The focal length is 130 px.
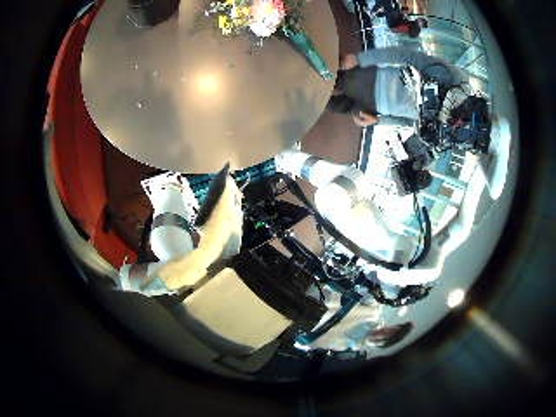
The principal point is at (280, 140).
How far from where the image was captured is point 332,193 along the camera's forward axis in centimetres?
28.5

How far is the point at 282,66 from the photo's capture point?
0.357 m

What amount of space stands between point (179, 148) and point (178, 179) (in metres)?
0.122

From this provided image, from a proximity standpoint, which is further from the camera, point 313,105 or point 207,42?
point 313,105

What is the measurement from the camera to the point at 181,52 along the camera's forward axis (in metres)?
0.199

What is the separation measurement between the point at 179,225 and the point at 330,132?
6.736 ft

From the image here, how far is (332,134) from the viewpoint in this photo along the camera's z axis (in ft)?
6.574

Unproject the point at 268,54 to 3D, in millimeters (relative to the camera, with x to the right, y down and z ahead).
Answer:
(-32, -238, 321)

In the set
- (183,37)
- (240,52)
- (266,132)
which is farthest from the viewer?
(266,132)

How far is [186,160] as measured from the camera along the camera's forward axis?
26.2cm

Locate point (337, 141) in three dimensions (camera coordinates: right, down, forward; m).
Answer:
(1.000, 0.006, 2.164)

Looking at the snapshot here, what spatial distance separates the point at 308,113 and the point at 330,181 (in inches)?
10.04

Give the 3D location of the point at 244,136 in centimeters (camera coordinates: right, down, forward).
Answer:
(-9.4, -1.3, 33.9)

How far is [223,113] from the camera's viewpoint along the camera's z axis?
293 mm

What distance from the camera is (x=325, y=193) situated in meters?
0.298

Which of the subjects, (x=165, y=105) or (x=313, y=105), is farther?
(x=313, y=105)

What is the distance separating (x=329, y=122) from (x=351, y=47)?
1.594 metres

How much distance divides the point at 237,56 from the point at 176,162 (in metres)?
0.286

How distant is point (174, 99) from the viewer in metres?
0.219

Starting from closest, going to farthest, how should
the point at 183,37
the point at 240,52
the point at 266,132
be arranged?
the point at 183,37 < the point at 240,52 < the point at 266,132

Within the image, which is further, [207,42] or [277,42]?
[277,42]

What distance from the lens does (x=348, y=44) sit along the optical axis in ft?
6.048

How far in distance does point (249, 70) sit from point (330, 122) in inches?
71.59
